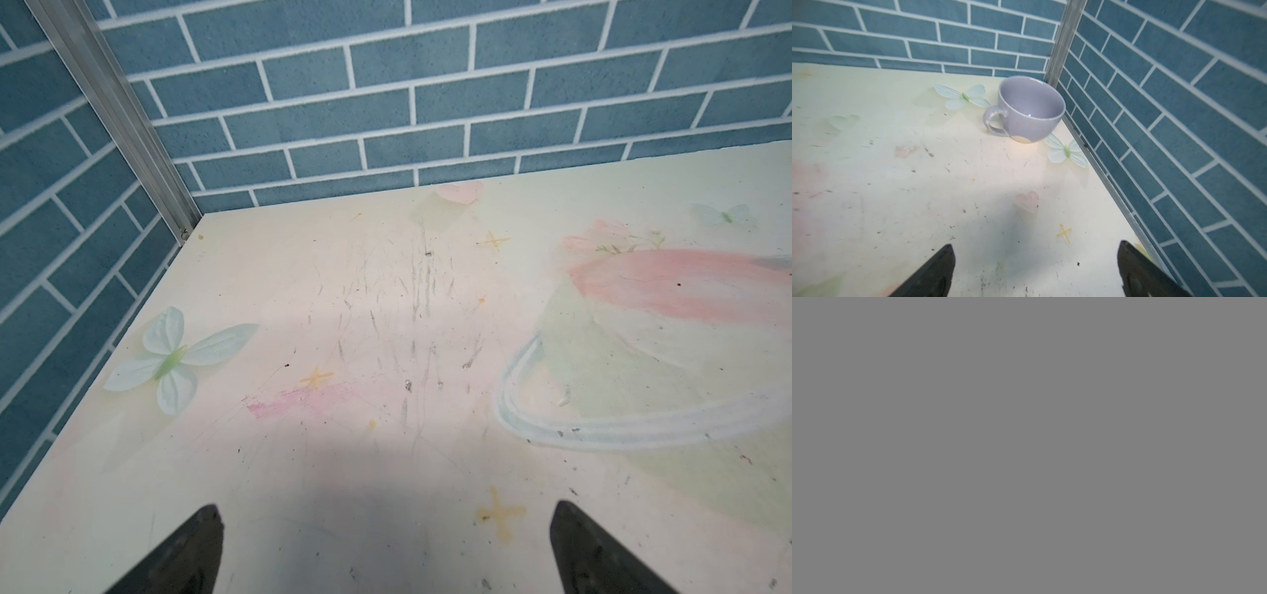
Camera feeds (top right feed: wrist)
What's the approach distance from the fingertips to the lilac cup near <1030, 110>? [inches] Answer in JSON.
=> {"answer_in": 11.8}
